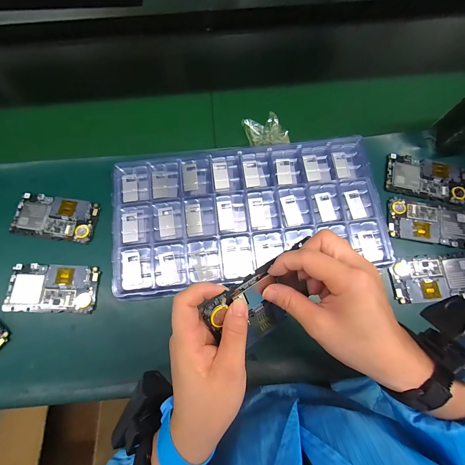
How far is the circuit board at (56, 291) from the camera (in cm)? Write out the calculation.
Edges: (7, 288), (97, 290)
Real size ≈ 12.8 cm
Size in the image = √((97 − 7)² + (290 − 288)²) = 90 px
Focal length ≈ 250 px
Distance = focal length × real size ÷ size in the image = 250 × 12.8 ÷ 90 = 35.6 cm
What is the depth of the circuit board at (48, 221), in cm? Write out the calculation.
Edges: (15, 211), (96, 224)
Real size ≈ 12.5 cm
Size in the image = √((96 − 15)² + (224 − 211)²) = 82 px
Distance = focal length × real size ÷ size in the image = 250 × 12.5 ÷ 82 = 38.1 cm
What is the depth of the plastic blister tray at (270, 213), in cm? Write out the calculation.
Edges: (111, 233), (379, 197)
Real size ≈ 39.9 cm
Size in the image = √((379 − 111)² + (233 − 197)²) = 270 px
Distance = focal length × real size ÷ size in the image = 250 × 39.9 ÷ 270 = 36.9 cm
